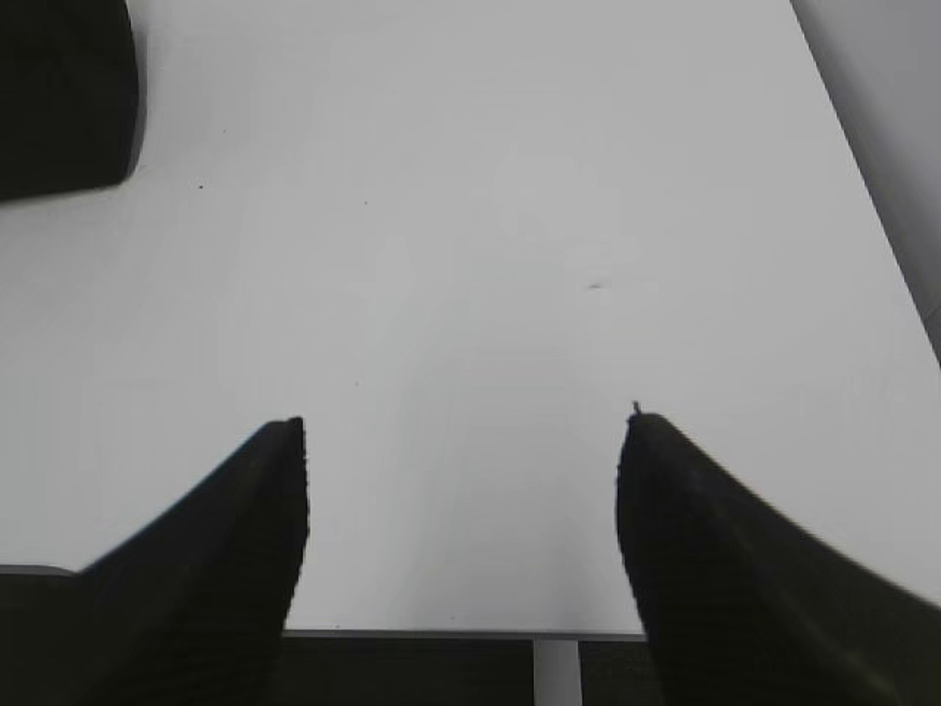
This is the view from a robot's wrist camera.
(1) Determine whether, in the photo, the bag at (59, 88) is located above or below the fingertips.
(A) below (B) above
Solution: (B)
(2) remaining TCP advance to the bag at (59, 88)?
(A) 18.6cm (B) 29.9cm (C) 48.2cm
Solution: (B)
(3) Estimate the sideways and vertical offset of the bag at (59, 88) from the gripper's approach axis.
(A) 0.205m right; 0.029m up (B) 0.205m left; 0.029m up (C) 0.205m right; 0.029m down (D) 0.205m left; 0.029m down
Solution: (B)
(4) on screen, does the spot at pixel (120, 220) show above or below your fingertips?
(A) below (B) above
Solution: (B)
